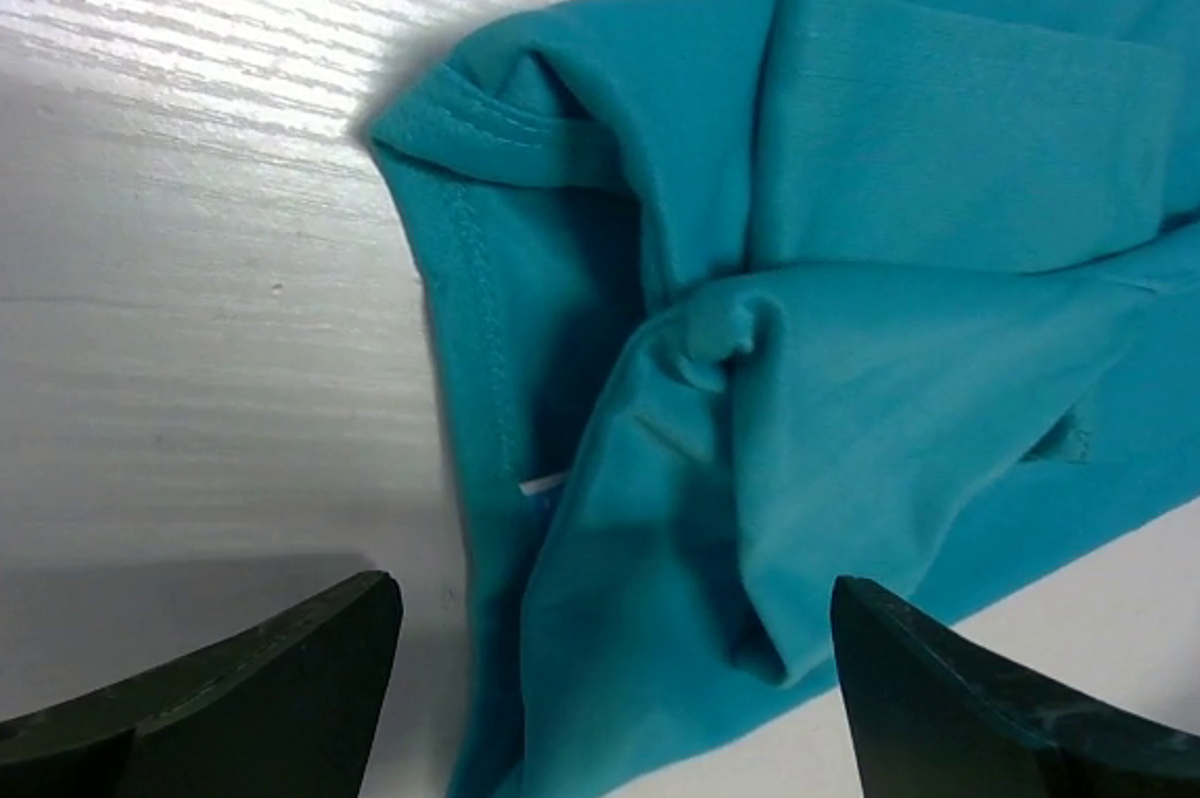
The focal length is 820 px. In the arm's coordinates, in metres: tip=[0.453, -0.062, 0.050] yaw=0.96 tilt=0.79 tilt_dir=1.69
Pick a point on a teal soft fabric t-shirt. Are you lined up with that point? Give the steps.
Teal soft fabric t-shirt: at (914, 291)
Going straight down, the gripper lands at: (562, 561)
Gap right in the picture ≈ 0.072 m
Gap up in the picture ≈ 0.049 m
Picture right, in the arm's axes = (cos(yaw), sin(yaw)) = (cos(0.96), sin(0.96)) = (0.574, 0.819)
Picture up, in the arm's axes = (-sin(yaw), cos(yaw)) = (-0.819, 0.574)
Move = gap right × picture right + gap up × picture up = 0.072 × (0.574, 0.819) + 0.049 × (-0.819, 0.574) = (0.001, 0.087) m
Target = tip + move = (0.453, -0.062) + (0.001, 0.087) = (0.454, 0.025) m
Distance to move = √(0.001² + 0.087²) = 0.087 m
Lined up (within 0.02 m)? 0.087 ≥ 0.02, so no
